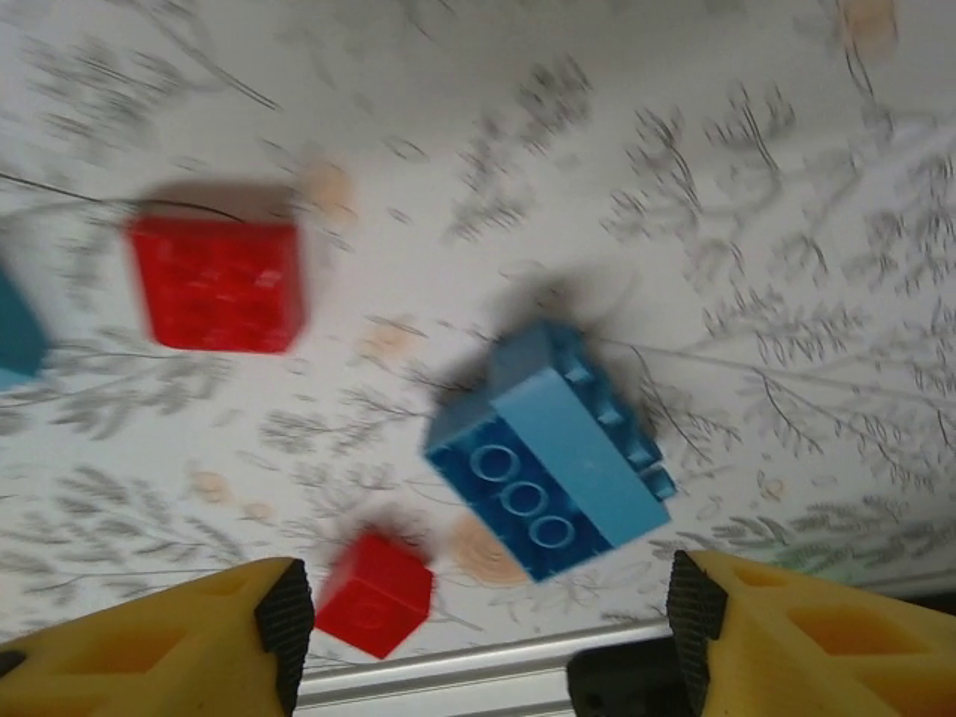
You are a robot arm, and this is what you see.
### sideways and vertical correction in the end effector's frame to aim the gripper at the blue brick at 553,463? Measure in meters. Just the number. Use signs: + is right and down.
+0.018, +0.021

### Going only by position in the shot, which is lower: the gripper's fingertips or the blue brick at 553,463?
the gripper's fingertips

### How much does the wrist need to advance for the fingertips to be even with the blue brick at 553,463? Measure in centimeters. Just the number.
6.1

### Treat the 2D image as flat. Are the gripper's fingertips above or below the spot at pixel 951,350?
below

